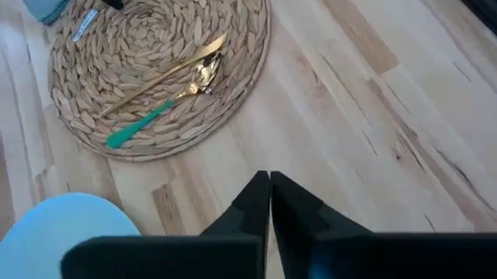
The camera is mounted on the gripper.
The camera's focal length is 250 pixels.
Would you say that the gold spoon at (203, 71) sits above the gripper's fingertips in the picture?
yes
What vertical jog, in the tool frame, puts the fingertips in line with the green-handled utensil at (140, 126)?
down by 47 millimeters
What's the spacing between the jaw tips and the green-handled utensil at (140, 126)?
288 millimeters
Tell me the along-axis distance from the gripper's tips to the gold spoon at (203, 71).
256 millimeters
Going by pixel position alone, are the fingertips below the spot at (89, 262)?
no
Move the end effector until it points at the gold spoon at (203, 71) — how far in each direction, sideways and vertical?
left by 73 millimeters; up by 24 millimeters
